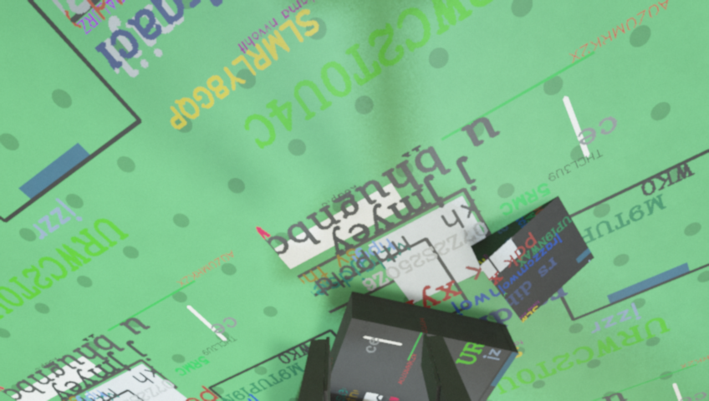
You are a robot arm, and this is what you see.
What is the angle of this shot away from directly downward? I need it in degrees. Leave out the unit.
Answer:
28
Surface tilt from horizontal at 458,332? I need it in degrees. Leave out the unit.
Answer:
90
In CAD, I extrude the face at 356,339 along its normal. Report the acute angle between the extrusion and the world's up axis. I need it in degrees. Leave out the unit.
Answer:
0
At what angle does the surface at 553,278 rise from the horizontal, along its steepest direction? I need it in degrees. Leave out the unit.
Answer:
19
